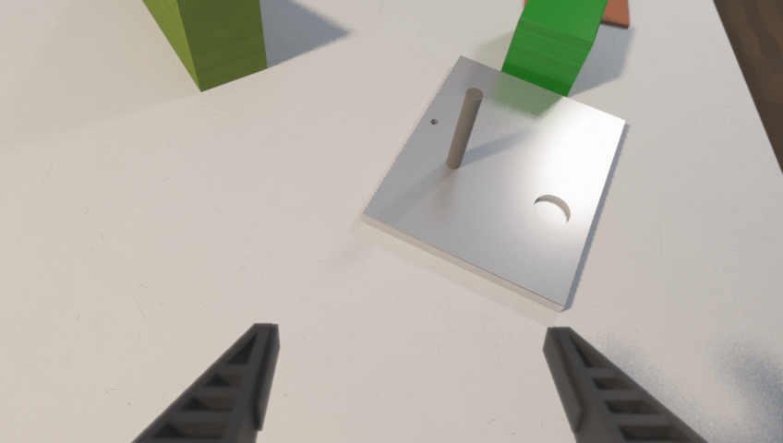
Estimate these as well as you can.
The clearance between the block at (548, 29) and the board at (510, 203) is 0.6 cm.
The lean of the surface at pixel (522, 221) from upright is 90°.
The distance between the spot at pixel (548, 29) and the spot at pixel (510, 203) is 13.3 cm.
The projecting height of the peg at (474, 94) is 6.5 cm.
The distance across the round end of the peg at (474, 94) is 1.0 cm.
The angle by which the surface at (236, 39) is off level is 90°.
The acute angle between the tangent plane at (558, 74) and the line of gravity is 0°.
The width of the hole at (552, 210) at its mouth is 2.5 cm.
